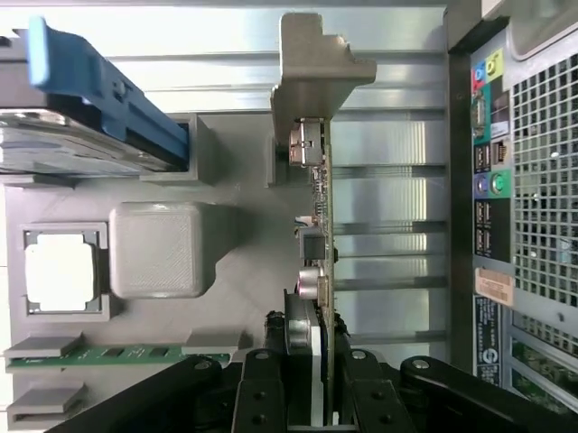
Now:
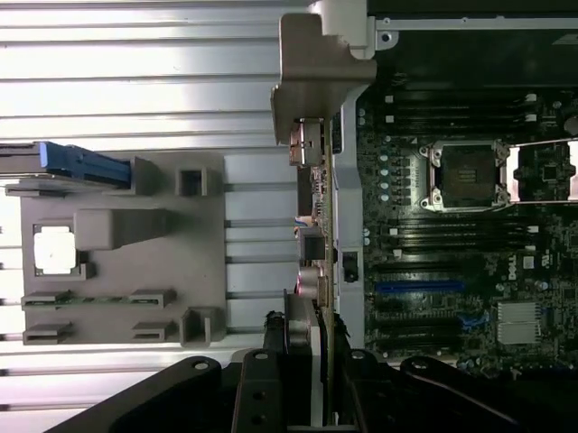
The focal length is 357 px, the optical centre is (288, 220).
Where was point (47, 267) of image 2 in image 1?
[47, 300]
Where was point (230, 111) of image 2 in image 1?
hidden
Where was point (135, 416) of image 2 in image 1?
on the gripper
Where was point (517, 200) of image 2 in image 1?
out of view
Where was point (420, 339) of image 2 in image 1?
out of view
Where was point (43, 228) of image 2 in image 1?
[41, 237]
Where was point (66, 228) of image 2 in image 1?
[79, 237]
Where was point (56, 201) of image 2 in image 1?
[62, 193]
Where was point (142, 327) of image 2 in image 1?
hidden
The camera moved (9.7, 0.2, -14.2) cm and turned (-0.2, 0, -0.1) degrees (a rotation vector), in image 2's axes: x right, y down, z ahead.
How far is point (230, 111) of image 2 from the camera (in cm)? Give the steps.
Same point in image 1: hidden, so can't triangulate
Depth ≈ 38.7 cm
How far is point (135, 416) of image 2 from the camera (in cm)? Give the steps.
Same point in image 1: it moves with the camera, so can't triangulate
Depth ≈ 7.8 cm
